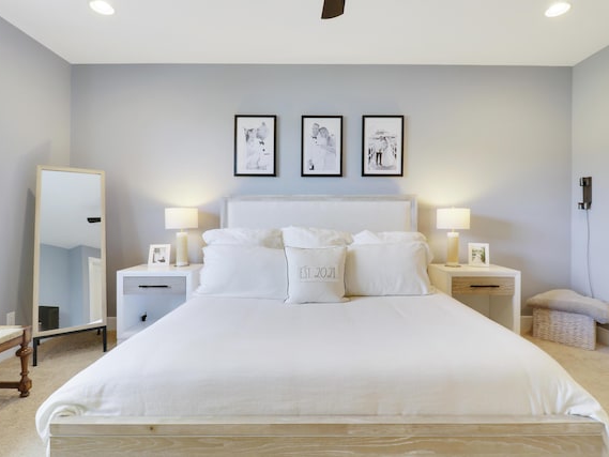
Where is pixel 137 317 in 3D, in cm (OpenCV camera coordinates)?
(-153, 82, 324)

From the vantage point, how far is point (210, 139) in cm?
346

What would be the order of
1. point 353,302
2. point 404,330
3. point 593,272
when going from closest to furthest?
point 404,330 → point 353,302 → point 593,272

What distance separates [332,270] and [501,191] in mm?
2172

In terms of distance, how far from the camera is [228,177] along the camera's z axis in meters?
3.47

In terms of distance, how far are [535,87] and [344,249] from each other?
269cm

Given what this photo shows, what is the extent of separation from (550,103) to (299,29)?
2.57 metres

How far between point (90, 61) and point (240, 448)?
3.71m

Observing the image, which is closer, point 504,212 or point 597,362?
point 597,362

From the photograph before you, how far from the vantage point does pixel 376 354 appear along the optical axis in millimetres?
1352

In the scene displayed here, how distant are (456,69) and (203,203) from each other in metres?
2.80

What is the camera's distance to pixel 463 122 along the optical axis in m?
3.42

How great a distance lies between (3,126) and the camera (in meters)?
2.79

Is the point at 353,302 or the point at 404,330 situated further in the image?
the point at 353,302

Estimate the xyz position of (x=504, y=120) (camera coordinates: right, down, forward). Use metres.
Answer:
(1.96, -1.06, 3.42)

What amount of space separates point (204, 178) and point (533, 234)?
329 centimetres

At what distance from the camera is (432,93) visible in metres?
3.42

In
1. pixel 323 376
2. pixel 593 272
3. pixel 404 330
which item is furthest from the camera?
pixel 593 272

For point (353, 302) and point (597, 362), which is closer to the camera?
point (353, 302)

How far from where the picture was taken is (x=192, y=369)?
128cm

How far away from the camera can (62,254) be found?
298cm

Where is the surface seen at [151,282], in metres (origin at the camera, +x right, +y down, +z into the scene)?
(-1.26, 0.44, 2.91)

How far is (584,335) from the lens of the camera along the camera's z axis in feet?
9.68
